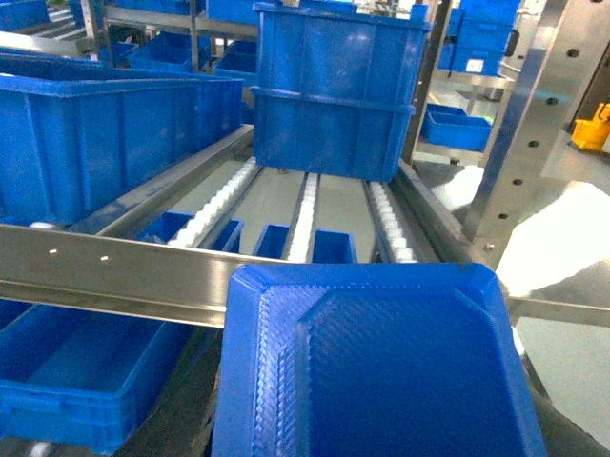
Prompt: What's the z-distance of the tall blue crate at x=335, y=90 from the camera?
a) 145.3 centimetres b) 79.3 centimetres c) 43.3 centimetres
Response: b

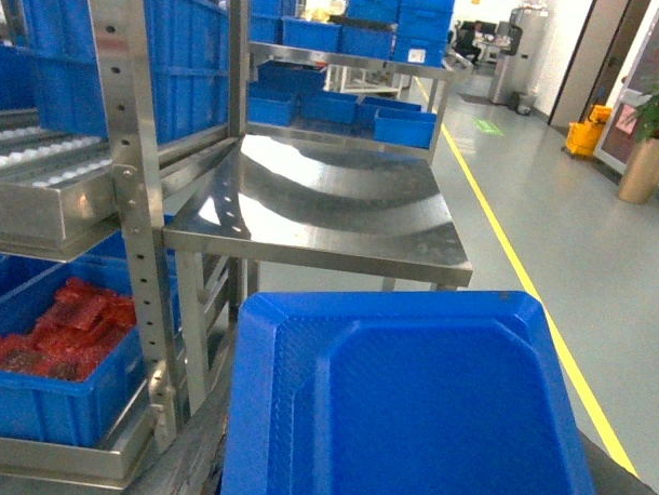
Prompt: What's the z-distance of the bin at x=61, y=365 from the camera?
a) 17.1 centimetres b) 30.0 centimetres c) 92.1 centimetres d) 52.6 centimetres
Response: c

